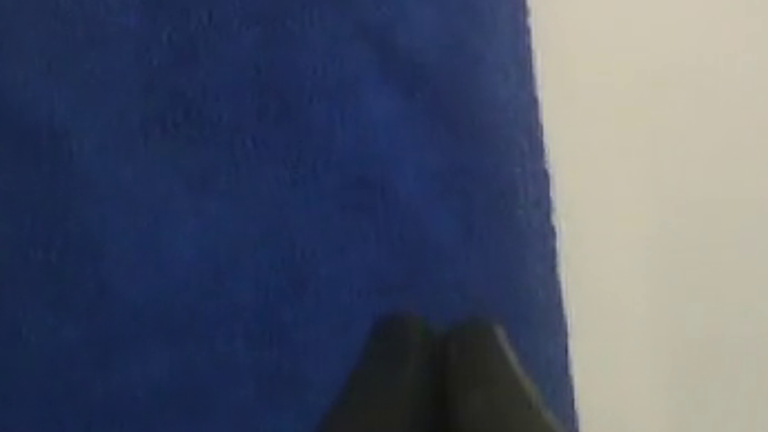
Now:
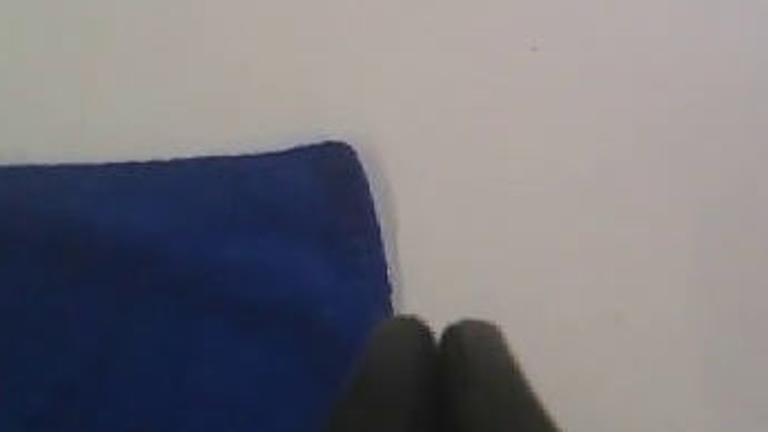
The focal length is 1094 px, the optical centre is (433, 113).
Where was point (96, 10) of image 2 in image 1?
out of view
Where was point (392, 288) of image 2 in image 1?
out of view
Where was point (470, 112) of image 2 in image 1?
out of view
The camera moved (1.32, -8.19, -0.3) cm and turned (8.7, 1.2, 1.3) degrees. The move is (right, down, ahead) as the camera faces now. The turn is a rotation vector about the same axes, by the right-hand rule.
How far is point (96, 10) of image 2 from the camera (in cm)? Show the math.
Same point in image 1: out of view, so can't triangulate
Depth by eye: about 26.9 cm
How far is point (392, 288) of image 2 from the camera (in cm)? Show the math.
Same point in image 1: out of view, so can't triangulate
Depth by eye: about 25.3 cm
